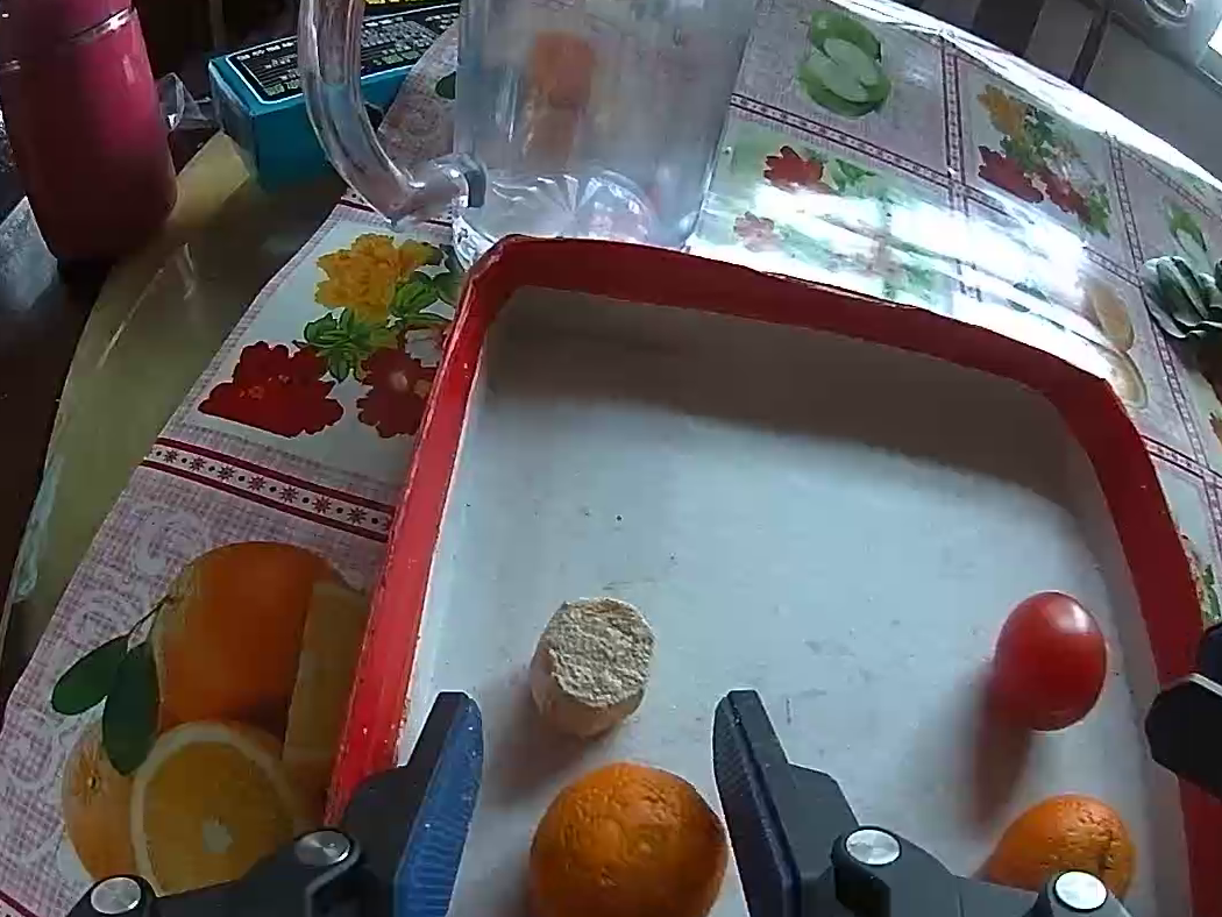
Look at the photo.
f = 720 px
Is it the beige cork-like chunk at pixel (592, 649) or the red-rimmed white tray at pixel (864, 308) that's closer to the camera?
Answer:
The beige cork-like chunk is nearer the lens.
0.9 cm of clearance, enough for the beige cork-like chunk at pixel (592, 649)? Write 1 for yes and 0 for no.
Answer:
0
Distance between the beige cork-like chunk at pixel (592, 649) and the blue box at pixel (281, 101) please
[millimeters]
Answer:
~224 mm
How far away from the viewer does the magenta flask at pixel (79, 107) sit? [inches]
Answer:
The depth is 7.5 in.
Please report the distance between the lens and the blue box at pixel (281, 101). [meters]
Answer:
Maybe 0.210 m.
